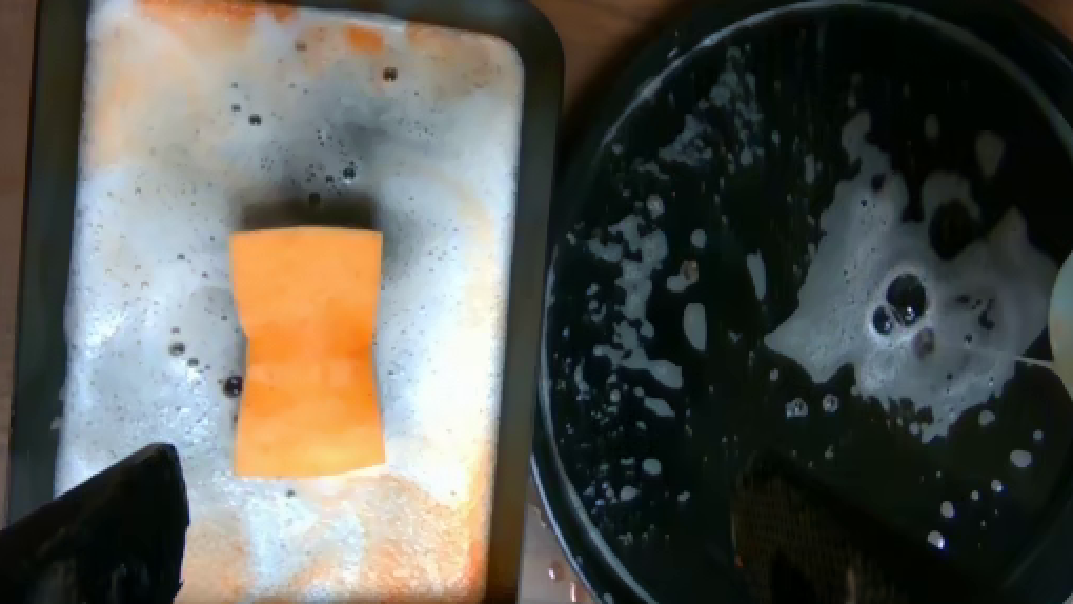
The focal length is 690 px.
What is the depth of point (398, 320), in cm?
28.5
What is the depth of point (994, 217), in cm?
33.7
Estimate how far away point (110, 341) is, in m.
0.26
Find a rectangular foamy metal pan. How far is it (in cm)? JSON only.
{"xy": [249, 106], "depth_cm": 27.1}
